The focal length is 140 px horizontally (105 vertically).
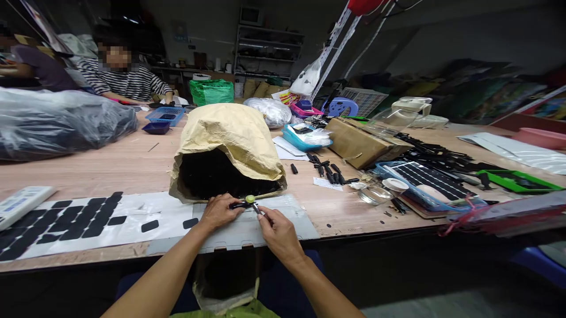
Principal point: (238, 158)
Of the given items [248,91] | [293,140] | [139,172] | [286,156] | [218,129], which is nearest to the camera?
[218,129]

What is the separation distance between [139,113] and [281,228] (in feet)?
4.121

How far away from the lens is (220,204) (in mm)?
370

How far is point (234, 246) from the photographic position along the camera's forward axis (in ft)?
1.101

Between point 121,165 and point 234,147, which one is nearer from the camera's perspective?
point 234,147

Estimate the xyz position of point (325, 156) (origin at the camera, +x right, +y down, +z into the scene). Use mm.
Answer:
(461, -11, 731)

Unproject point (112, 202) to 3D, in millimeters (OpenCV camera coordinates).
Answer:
(-381, 178, 416)

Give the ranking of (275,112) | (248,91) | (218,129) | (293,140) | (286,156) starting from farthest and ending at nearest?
(248,91)
(275,112)
(293,140)
(286,156)
(218,129)

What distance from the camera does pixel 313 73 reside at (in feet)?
3.285

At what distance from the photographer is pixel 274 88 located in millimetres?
2802

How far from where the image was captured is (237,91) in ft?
12.470

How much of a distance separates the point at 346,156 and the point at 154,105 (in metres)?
1.371

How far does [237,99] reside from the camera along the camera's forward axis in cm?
393.3

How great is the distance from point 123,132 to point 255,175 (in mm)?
748

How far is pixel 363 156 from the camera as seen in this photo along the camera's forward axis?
61.3cm

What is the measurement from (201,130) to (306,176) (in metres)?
0.499

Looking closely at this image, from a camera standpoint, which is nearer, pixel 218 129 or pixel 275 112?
pixel 218 129

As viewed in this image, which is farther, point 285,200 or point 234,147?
point 285,200

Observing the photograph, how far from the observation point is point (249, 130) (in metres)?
0.470

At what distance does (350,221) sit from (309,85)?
1.176 m

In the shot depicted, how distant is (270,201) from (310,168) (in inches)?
12.26

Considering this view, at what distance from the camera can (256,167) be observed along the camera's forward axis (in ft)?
1.410

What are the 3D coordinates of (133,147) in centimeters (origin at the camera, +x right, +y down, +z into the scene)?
(-50.5, -7.0, 66.1)
